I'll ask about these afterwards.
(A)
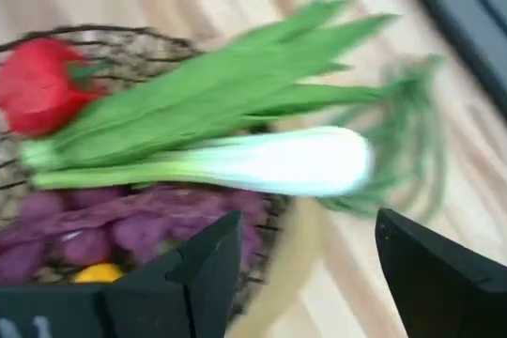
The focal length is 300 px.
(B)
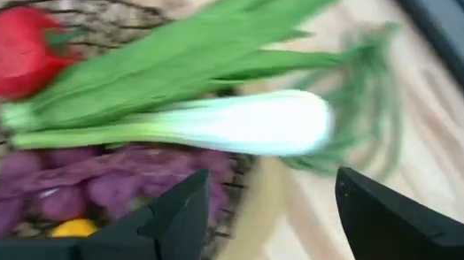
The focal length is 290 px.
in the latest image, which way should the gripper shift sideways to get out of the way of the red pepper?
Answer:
right
